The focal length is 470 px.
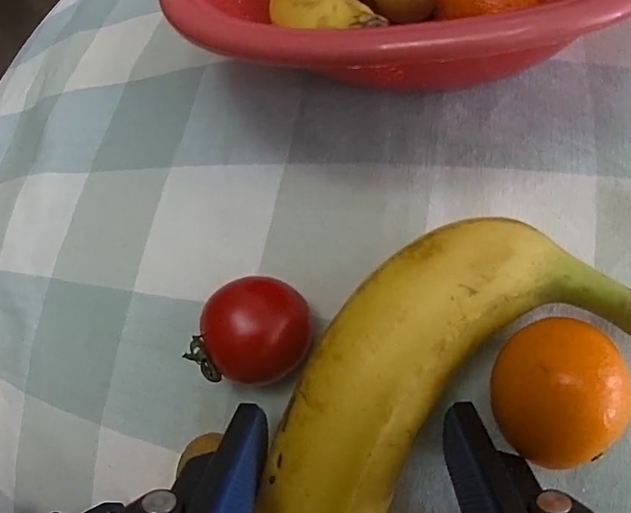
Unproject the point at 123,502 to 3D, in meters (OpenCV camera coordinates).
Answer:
(-0.073, 0.088, 0.144)

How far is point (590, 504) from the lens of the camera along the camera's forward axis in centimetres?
9.8

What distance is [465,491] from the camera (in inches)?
3.40

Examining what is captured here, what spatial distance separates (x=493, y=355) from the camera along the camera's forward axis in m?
0.12

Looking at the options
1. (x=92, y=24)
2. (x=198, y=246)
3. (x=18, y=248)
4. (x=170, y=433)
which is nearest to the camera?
(x=170, y=433)

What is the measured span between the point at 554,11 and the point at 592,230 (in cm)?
6.7

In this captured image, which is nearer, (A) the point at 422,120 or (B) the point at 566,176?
(B) the point at 566,176

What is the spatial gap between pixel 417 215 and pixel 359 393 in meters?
0.07

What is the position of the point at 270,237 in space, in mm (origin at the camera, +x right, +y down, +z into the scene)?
(-16, -7, 159)

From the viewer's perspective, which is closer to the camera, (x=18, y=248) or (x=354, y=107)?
(x=354, y=107)

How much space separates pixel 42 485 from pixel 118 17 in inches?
10.50

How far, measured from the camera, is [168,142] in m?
0.19

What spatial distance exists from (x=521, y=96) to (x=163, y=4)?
0.421 feet

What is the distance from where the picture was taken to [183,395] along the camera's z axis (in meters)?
0.15

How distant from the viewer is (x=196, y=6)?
13.2 centimetres

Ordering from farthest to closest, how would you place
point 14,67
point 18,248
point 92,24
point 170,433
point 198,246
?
point 14,67 > point 92,24 > point 18,248 > point 198,246 > point 170,433

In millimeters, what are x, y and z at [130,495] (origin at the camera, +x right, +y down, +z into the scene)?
(-70, 85, 144)

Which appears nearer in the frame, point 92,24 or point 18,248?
point 18,248

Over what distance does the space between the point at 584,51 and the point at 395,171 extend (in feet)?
0.30

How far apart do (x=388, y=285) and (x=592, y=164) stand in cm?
8.3

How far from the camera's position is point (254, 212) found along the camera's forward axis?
0.17 metres

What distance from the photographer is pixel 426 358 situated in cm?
9.9

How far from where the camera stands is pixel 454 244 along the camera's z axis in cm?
10.6
